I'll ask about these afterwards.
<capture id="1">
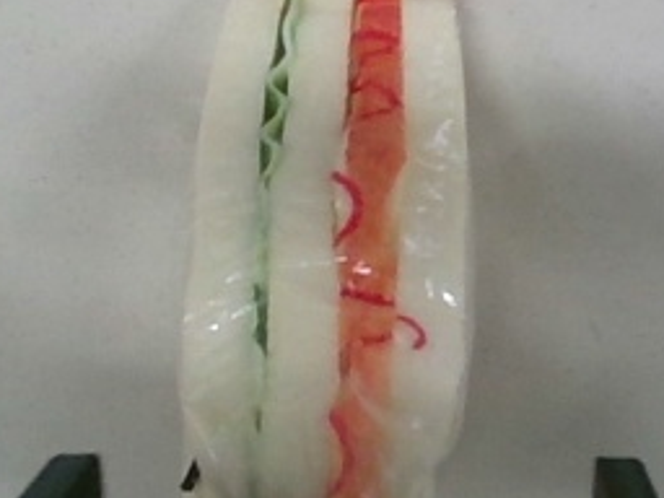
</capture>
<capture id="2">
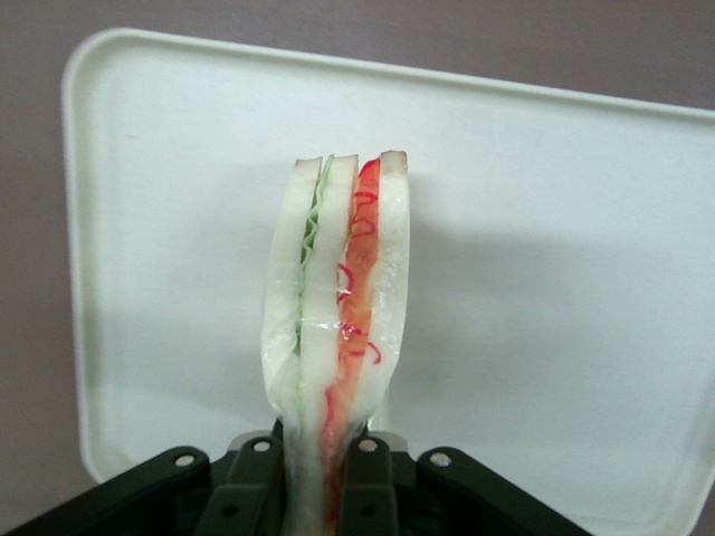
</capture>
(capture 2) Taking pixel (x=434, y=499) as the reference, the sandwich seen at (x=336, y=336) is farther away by 0.033 metres.
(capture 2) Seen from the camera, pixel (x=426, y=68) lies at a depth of 0.210 metres.
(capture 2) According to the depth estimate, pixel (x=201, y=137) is 0.220 metres from the camera.
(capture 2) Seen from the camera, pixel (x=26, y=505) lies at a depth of 0.285 metres.
